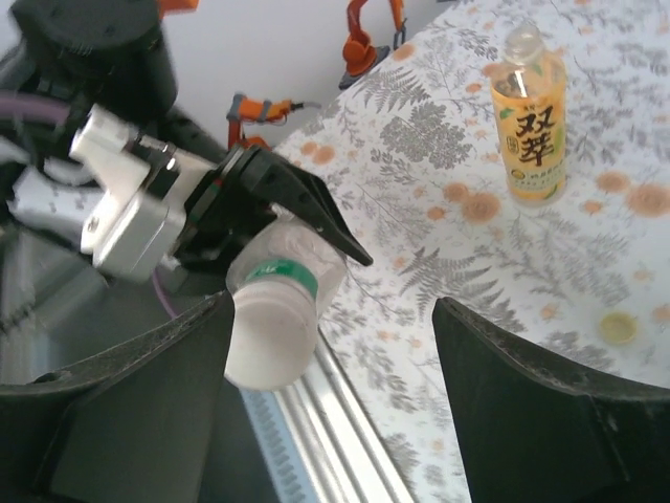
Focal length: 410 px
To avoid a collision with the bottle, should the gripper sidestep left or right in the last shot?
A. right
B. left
B
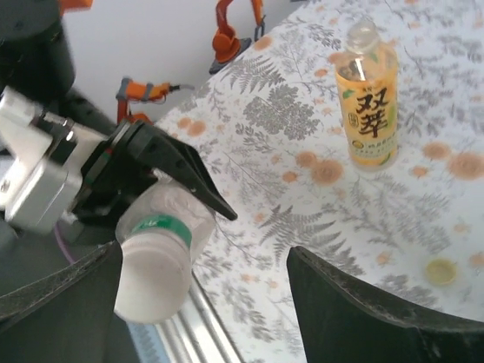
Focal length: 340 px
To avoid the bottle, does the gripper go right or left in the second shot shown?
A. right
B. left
B
